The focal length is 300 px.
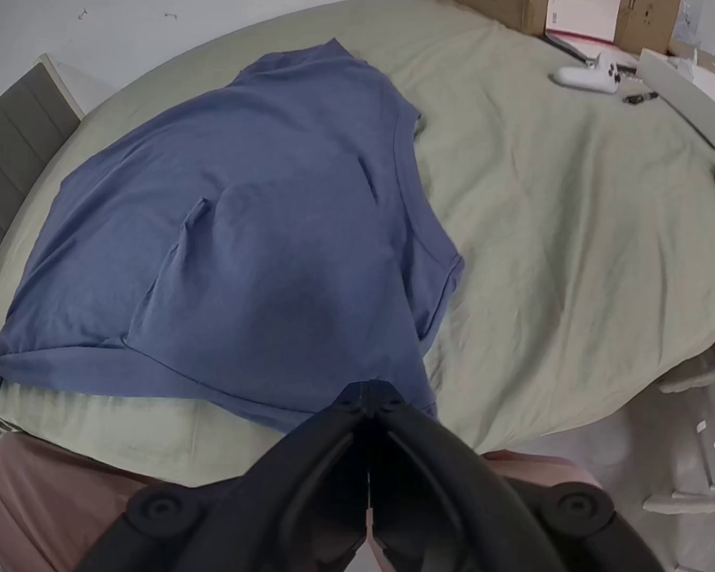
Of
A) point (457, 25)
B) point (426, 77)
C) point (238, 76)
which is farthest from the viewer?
point (457, 25)

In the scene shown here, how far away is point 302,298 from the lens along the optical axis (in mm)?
184

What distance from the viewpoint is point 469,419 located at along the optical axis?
14.5cm

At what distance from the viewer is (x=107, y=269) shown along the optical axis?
24.3cm

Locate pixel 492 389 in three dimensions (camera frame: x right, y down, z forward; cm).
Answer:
(7.3, 5.8, 14.9)

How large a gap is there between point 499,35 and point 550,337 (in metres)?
0.555

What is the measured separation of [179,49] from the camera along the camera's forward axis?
2.379 feet

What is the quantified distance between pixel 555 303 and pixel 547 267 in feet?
0.087

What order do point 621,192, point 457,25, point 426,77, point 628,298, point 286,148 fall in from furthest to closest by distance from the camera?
1. point 457,25
2. point 426,77
3. point 286,148
4. point 621,192
5. point 628,298

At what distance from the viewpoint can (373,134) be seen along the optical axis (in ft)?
0.835

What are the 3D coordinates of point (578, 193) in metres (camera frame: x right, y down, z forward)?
(0.181, -0.073, 0.194)

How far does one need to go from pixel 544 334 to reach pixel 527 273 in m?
0.042

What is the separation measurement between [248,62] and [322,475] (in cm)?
65.2

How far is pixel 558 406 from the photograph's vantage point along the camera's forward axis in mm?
136

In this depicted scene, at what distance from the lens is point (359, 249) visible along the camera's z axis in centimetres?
19.4

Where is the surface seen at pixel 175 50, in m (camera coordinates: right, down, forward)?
(-0.673, -0.833, 0.724)

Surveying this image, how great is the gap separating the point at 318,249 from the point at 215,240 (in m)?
0.079

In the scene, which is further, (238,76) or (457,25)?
(457,25)

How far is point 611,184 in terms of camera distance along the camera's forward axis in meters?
0.192

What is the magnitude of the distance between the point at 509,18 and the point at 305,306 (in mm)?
719

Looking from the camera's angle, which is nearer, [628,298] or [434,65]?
[628,298]

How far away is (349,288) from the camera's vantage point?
182 millimetres

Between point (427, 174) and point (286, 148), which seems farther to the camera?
point (286, 148)
